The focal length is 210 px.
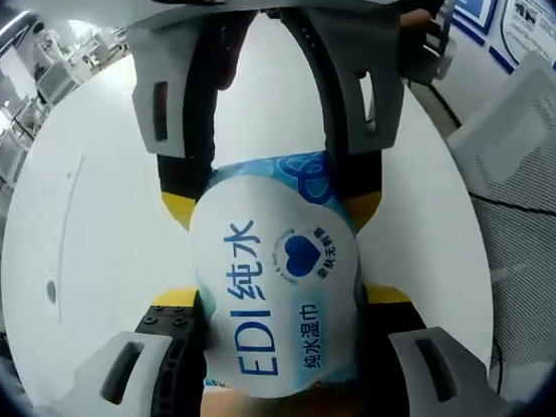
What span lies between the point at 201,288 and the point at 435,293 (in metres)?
0.194

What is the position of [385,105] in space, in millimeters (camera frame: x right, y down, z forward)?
(39, -36, 63)

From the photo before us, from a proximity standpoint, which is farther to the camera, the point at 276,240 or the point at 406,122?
the point at 406,122

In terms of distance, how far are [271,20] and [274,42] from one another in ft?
0.534

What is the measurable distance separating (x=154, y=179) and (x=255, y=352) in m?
0.213

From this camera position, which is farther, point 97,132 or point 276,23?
point 276,23

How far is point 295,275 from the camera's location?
0.270 feet

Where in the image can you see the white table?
[85, 213]

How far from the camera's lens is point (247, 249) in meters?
0.087

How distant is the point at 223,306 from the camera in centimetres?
8.3

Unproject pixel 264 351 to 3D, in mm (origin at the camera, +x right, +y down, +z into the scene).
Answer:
(-5, 60, 75)

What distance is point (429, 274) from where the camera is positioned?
15.3 centimetres

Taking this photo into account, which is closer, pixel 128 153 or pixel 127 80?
pixel 128 153

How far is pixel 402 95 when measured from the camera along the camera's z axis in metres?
0.060

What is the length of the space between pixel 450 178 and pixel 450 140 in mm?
66

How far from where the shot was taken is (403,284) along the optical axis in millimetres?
154

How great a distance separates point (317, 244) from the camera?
0.085 metres

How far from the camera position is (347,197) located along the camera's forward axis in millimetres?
94
